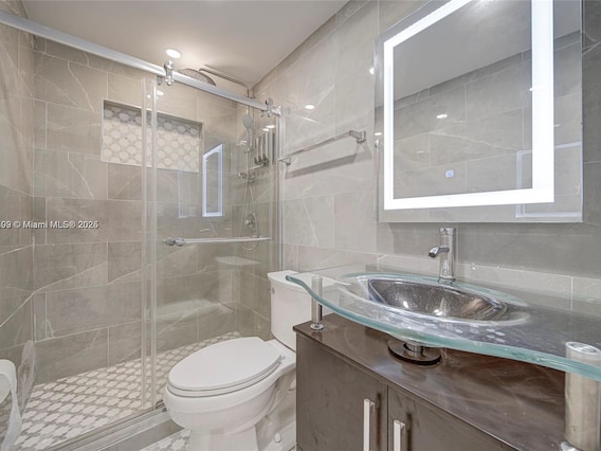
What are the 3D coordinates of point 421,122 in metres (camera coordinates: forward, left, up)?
(1.04, -0.49, 0.42)

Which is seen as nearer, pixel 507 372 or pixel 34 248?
pixel 507 372

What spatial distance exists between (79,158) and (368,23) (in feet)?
6.59

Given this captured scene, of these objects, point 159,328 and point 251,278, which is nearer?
point 159,328

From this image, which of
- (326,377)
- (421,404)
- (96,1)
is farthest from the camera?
(96,1)

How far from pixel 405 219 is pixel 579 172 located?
1.65 feet

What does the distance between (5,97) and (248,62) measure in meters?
1.37

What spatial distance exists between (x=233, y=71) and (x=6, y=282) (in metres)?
1.90

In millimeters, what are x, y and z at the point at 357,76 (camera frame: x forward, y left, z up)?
(1328, -294, 768)

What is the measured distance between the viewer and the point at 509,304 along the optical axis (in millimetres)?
703

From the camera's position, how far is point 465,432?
1.55ft

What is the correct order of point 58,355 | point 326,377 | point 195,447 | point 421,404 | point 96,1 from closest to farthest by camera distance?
point 421,404, point 326,377, point 195,447, point 96,1, point 58,355

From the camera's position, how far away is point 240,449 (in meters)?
1.15

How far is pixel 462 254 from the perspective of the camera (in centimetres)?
91

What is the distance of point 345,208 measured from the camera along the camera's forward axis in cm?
137

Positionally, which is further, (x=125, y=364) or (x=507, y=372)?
(x=125, y=364)

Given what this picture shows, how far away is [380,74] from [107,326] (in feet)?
7.87

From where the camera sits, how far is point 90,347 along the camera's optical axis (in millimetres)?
1847

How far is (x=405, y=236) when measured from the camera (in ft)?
3.58

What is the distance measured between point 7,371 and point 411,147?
1.62m

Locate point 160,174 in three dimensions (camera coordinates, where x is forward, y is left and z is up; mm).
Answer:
(1502, 814, 299)

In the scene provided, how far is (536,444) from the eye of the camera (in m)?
0.41

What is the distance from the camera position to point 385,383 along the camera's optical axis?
1.97ft
